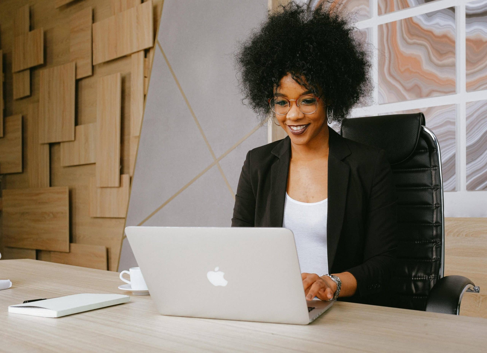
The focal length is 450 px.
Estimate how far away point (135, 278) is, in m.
1.127
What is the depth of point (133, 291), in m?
1.132
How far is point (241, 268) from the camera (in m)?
0.812
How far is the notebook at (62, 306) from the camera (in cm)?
93.0
